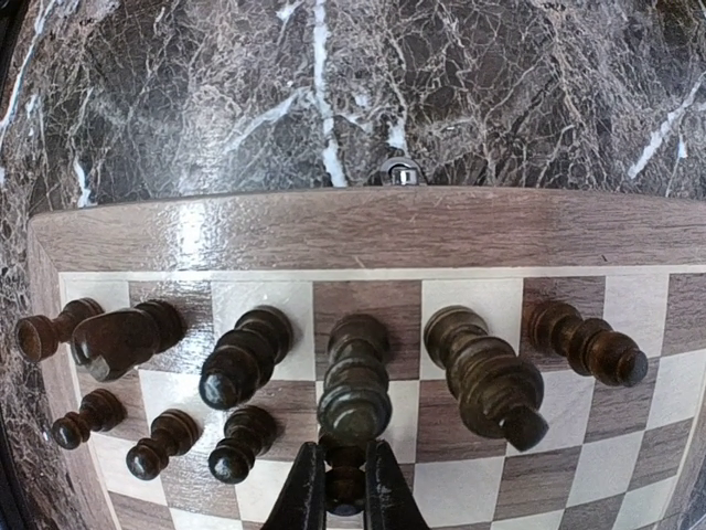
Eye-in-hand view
> Depth reading at the spot at pixel (55, 208)? Roughly is fine. Say it as you would aloud.
One hundred forty-one millimetres
> Distance of the spot at pixel (12, 298) relative to the spot at pixel (174, 199)? Roughly is fine. Say it as you would aloud.
One hundred thirty-three millimetres
> depth from camera for the spot at pixel (438, 273)
Roughly is fine. Say it as you would aloud.
One hundred three millimetres
